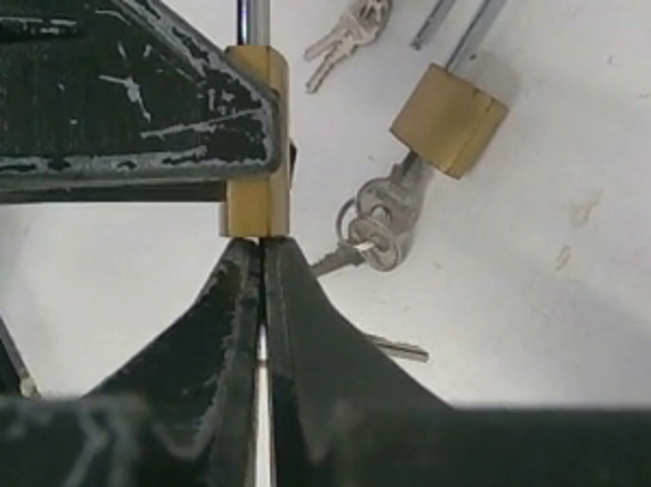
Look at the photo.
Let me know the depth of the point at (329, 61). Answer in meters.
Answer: 0.310 m
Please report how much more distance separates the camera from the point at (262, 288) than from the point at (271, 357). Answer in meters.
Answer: 0.024 m
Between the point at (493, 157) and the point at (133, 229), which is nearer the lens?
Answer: the point at (493, 157)
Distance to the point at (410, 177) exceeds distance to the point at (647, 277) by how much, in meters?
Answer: 0.054 m
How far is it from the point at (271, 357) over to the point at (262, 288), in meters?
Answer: 0.025 m
